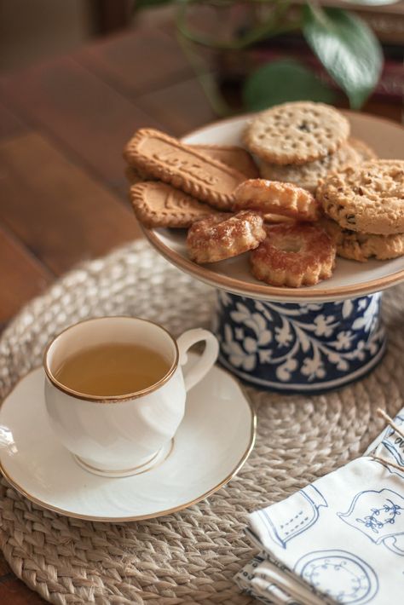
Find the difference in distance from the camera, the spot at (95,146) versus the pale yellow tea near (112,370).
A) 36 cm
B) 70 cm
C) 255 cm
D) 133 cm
A)
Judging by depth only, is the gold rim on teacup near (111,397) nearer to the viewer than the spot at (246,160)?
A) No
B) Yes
B)
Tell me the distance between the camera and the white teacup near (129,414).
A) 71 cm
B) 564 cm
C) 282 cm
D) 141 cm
A)
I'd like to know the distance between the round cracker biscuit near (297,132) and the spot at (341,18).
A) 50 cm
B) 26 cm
B)
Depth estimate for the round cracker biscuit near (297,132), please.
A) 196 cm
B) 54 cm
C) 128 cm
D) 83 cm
D)
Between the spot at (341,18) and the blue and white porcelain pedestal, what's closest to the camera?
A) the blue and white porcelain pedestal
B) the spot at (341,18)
A)
